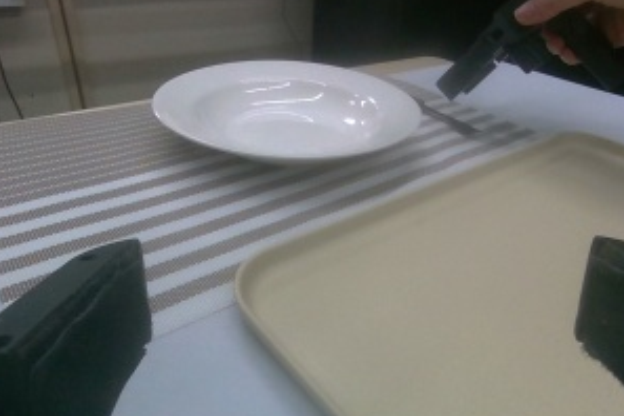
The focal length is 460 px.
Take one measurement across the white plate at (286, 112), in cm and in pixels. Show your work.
Real span ≈ 20.6 cm
Edge pixels: (154, 112), (419, 112)
Span in the image = 419 - 154 = 265 px
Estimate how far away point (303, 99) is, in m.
0.43
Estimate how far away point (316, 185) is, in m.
0.33
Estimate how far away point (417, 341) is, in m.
0.21
